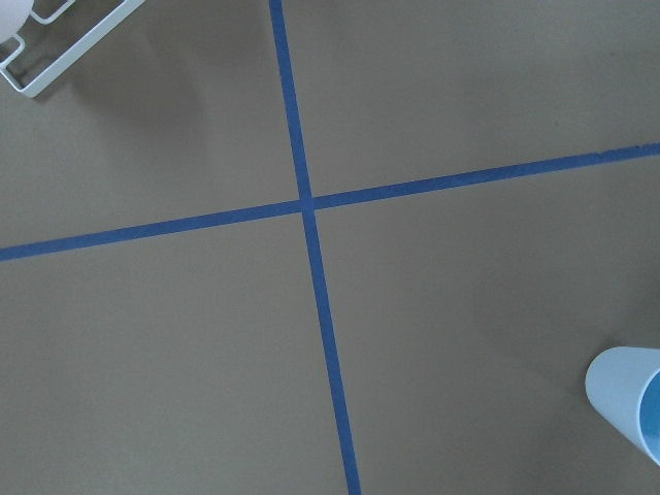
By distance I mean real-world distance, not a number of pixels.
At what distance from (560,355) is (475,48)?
0.251 meters

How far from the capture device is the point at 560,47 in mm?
380

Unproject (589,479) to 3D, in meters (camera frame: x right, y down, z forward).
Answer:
(0.203, 0.179, 0.374)

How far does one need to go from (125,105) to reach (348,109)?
7.00 inches

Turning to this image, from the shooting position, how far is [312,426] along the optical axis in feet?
1.238

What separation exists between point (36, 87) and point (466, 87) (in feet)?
1.118

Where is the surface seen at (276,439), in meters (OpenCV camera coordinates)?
(-0.042, 0.149, 0.377)

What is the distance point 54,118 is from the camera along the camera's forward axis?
38.3 cm

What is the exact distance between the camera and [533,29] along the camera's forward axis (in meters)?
0.380

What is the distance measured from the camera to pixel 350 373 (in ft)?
1.240

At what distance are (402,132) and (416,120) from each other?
0.014 meters

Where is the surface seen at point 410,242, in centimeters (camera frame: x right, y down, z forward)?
(6.3, -0.6, 37.9)

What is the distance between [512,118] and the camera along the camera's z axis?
1.245 ft

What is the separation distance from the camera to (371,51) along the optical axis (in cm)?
38.1

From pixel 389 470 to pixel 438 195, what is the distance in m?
0.220

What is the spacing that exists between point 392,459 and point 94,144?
0.343 m

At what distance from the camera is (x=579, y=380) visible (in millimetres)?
375

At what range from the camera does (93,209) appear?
0.382 meters
